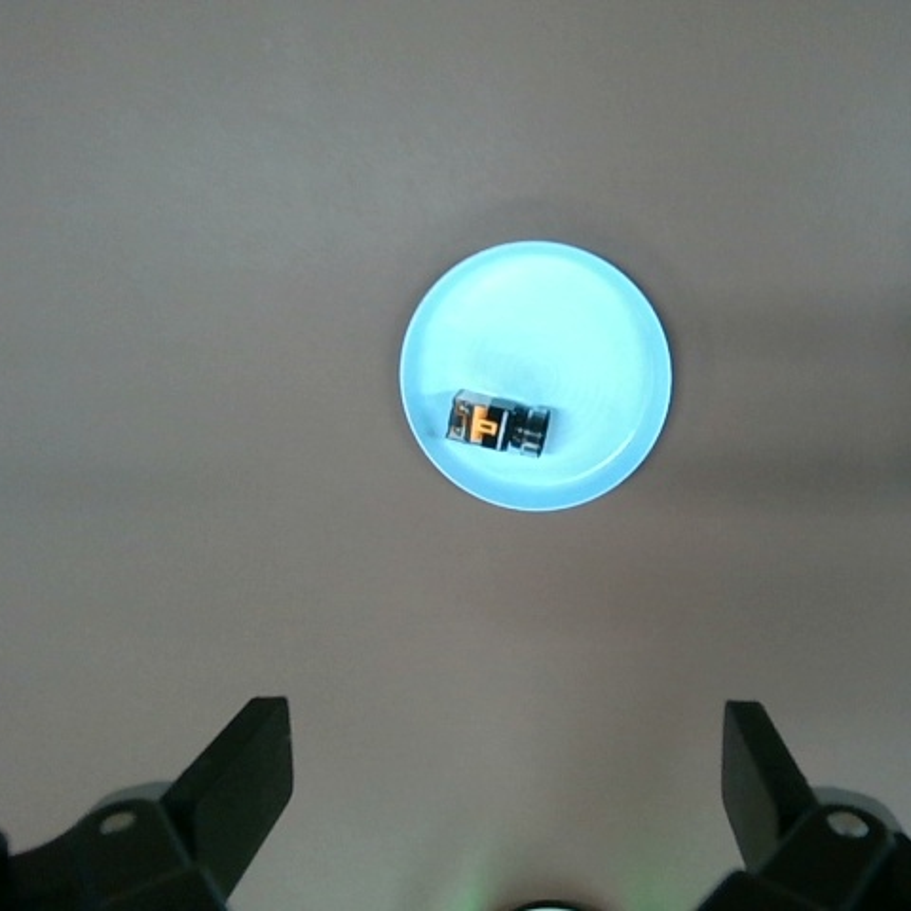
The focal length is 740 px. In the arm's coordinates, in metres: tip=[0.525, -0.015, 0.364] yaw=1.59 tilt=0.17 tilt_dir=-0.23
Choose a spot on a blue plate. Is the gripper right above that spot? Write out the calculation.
Blue plate: pixel (532, 323)
Spot straight below the gripper: (560, 417)
Error right in the picture ≈ -0.019 m
Error up in the picture ≈ 0.066 m
Picture right, in the arm's axes = (cos(yaw), sin(yaw)) = (cos(1.59), sin(1.59)) = (-0.019, 1.000)
Picture up, in the arm's axes = (-sin(yaw), cos(yaw)) = (-1.000, -0.019)
Move = error right * picture right + error up * picture up = -0.019 * (-0.019, 1.000) + 0.066 * (-1.000, -0.019) = (-0.066, -0.020) m
Target = tip + move = (0.525, -0.015) + (-0.066, -0.020) = (0.459, -0.035) m
Length of the move = sqrt((-0.066)^2 + (-0.020)^2) = 0.069 m
Lined up (within 0.02 m)? 0.069 >= 0.02, so no
